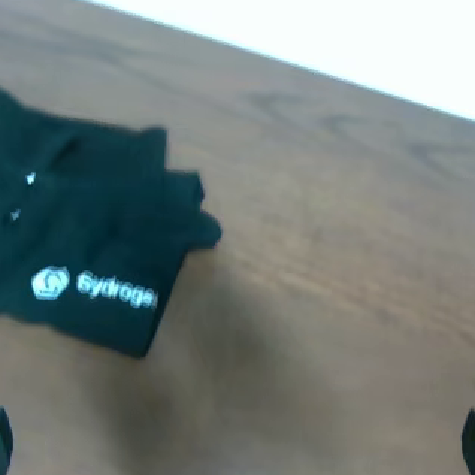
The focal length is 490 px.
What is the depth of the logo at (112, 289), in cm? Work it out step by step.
Physical size ≈ 5.8 cm
Edge pixels: (76, 281), (156, 300)
Size in pixels = √((156 − 76)² + (300 − 281)²) = 82 px
Distance from the camera = focal length × physical size ÷ size in pixels = 490 × 5.8 ÷ 82 = 34.7 cm
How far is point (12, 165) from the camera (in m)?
0.39
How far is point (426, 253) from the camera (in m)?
0.49
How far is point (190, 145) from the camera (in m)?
0.51
